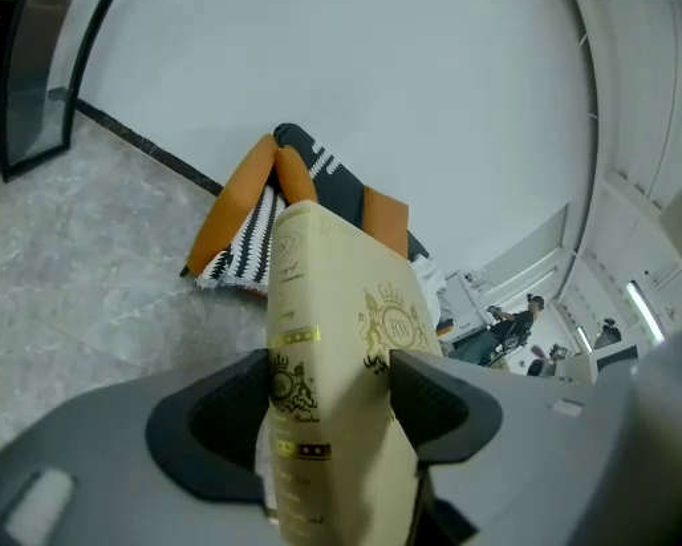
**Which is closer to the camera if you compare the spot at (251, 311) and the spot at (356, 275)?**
spot at (356, 275)

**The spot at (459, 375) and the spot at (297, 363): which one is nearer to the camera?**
spot at (459, 375)

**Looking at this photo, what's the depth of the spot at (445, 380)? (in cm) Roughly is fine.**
8

